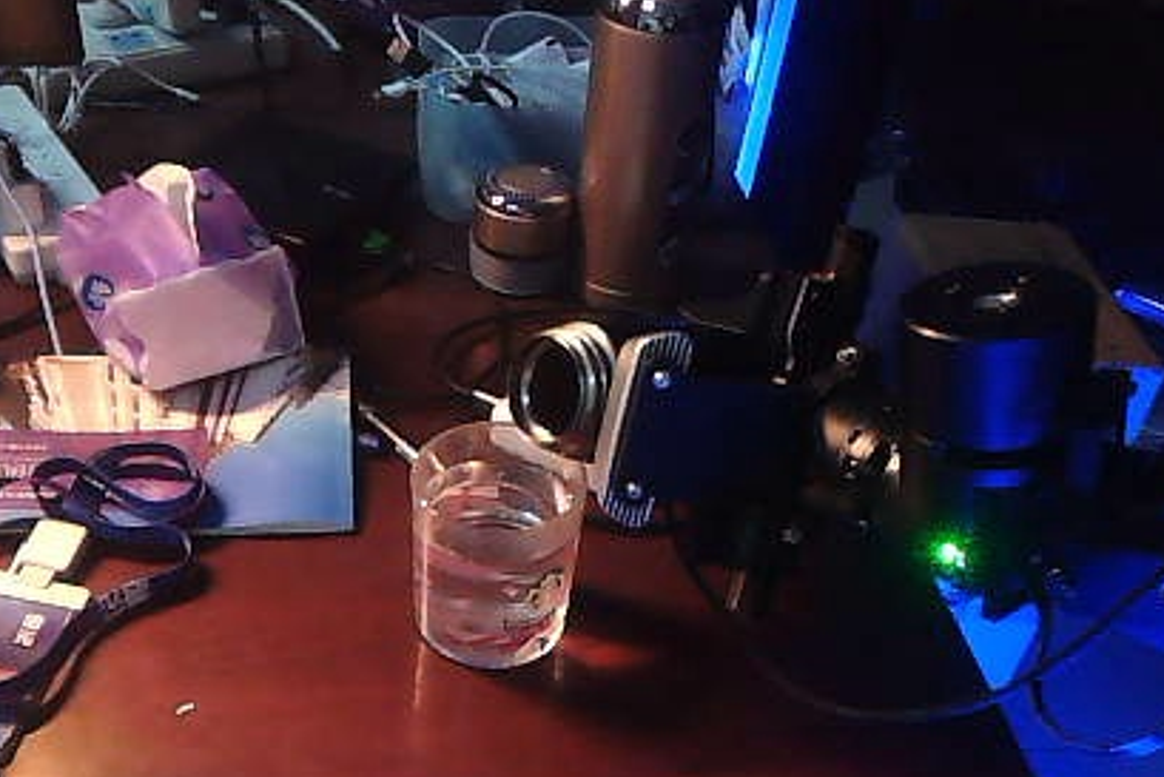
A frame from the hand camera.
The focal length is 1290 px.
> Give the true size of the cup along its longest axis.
0.116 m
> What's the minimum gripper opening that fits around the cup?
0.073 m
